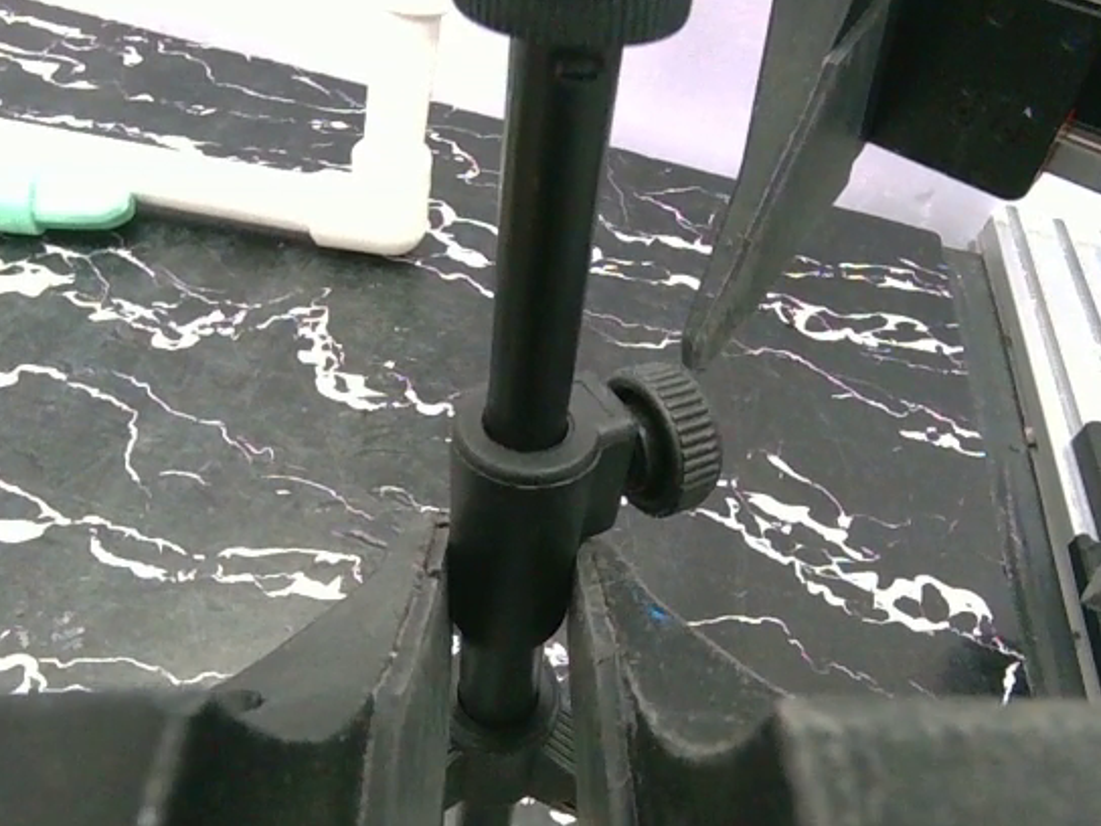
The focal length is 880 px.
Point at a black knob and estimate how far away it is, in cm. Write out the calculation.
Location: (676, 442)
Endpoints: (655, 362), (679, 510)
Size in pixels = sqrt((679 - 655)**2 + (510 - 362)**2) = 150 px
Physical size ~ 2.2 cm
Depth = focal length * physical size / size in pixels = 880 * 2.2 / 150 = 12.9 cm
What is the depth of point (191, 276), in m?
0.373
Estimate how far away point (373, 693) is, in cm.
7.5
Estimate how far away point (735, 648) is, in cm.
28.8
